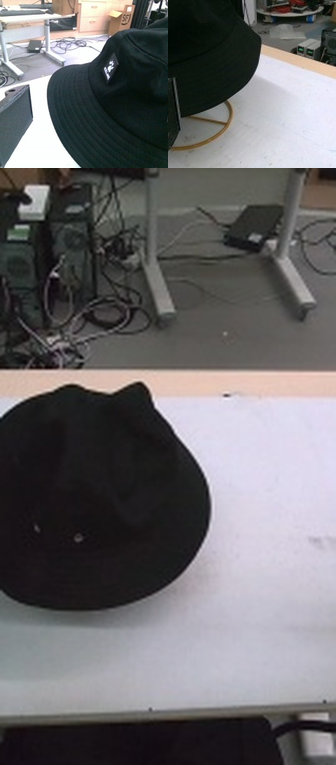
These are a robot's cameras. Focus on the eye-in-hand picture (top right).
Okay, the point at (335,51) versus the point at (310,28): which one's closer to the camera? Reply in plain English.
The point at (335,51), it seems.
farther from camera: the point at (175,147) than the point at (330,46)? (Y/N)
N
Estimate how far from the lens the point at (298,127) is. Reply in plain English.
40.1 centimetres or so.
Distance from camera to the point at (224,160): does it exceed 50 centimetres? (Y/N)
N
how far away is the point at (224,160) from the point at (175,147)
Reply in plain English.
Roughly 8.4 centimetres.
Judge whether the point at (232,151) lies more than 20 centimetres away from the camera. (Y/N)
Y
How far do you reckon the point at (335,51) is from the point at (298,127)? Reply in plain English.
About 141.0 centimetres, straight-line.
